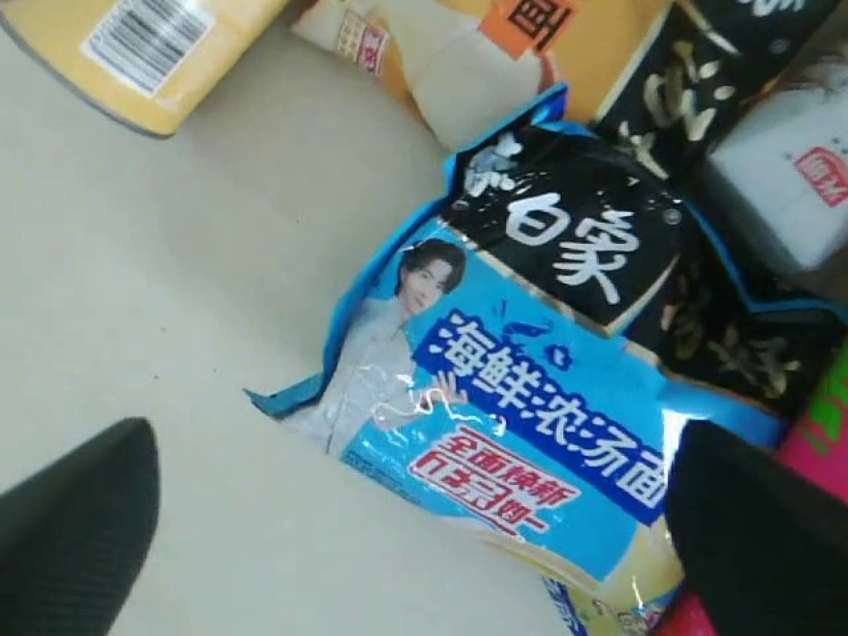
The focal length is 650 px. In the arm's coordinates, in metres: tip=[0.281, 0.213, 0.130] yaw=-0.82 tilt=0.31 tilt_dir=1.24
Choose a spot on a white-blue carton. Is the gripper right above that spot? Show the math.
White-blue carton: pixel (782, 159)
Where the gripper would land: (450, 376)
Error right in the picture ≈ 0.095 m
Error up in the picture ≈ 0.065 m
Picture right, in the arm's axes = (cos(yaw), sin(yaw)) = (cos(-0.82), sin(-0.82)) = (0.682, -0.731)
Picture up, in the arm's axes = (-sin(yaw), cos(yaw)) = (0.731, 0.682)
Move = error right × picture right + error up × picture up = 0.095 × (0.682, -0.731) + 0.065 × (0.731, 0.682) = (0.112, -0.025) m
Goal = tip + move = (0.281, 0.213) + (0.112, -0.025) = (0.393, 0.188) m
Length of the move = √(0.112² + (-0.025)²) = 0.115 m
Lined up (within 0.02 m)? 0.115 ≥ 0.02, so no
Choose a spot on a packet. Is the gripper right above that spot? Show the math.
Packet: pixel (530, 384)
Where the gripper would land: (450, 376)
Error right in the picture ≈ 0.023 m
Error up in the picture ≈ -0.001 m
Picture right, in the arm's axes = (cos(yaw), sin(yaw)) = (cos(-0.82), sin(-0.82)) = (0.682, -0.731)
Picture up, in the arm's axes = (-sin(yaw), cos(yaw)) = (0.731, 0.682)
Move = error right × picture right + error up × picture up = 0.023 × (0.682, -0.731) + (-0.001) × (0.731, 0.682) = (0.015, -0.017) m
Goal = tip + move = (0.281, 0.213) + (0.015, -0.017) = (0.296, 0.196) m
Length of the move = √(0.015² + (-0.017)²) = 0.023 m
Lined up (within 0.02 m)? 0.023 ≥ 0.02, so no
